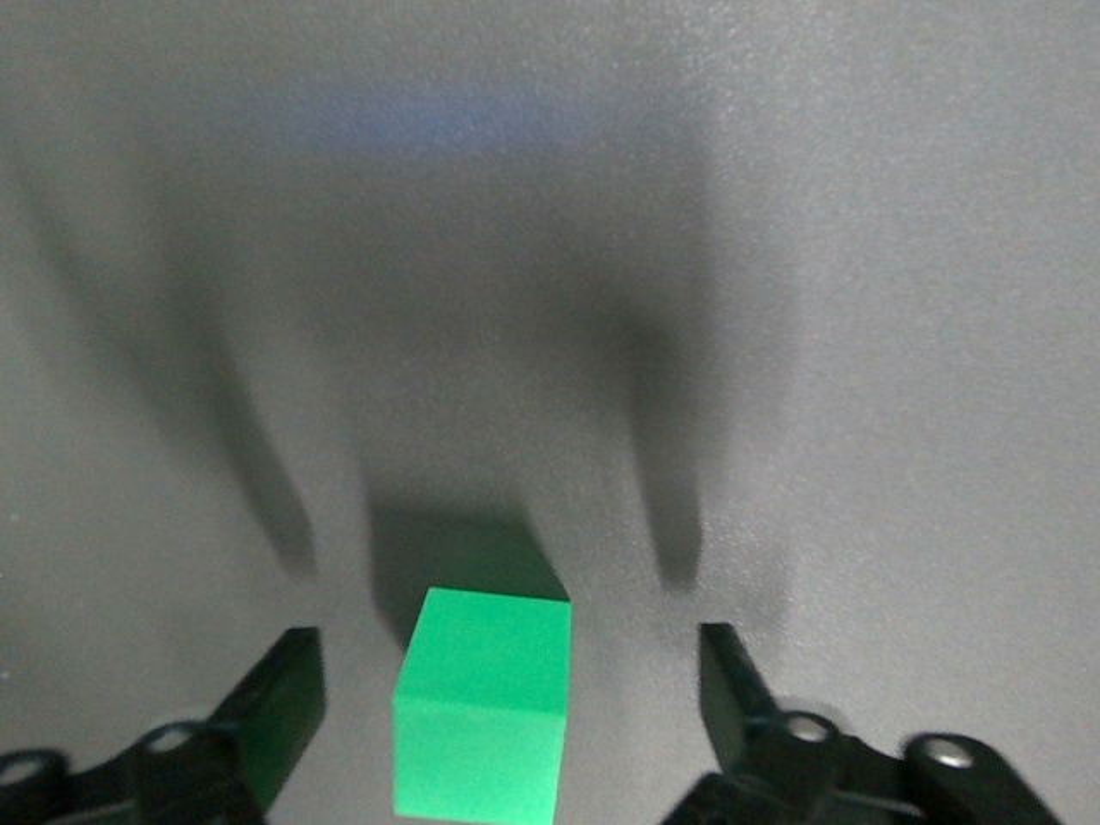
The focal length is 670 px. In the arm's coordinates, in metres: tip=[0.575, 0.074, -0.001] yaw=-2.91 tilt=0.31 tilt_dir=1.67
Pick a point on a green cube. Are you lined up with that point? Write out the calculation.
Green cube: at (483, 686)
Going straight down, the gripper lands at: (513, 671)
Offset right in the picture: about -0.002 m
Offset up in the picture: about 0.021 m (measured in the arm's xy plane; from this camera angle, the point appears below the landing spot)
Picture right, in the arm's axes = (cos(yaw), sin(yaw)) = (cos(-2.91), sin(-2.91)) = (-0.973, -0.230)
Picture up, in the arm's axes = (-sin(yaw), cos(yaw)) = (0.230, -0.973)
Move = offset right * picture right + offset up * picture up = -0.002 * (-0.973, -0.230) + 0.021 * (0.230, -0.973) = (0.007, -0.020) m
Target = tip + move = (0.575, 0.074) + (0.007, -0.020) = (0.582, 0.054) m
Distance to move = sqrt(0.007^2 + (-0.020)^2) = 0.021 m
Lined up (within 0.02 m)? 0.021 >= 0.02, so no
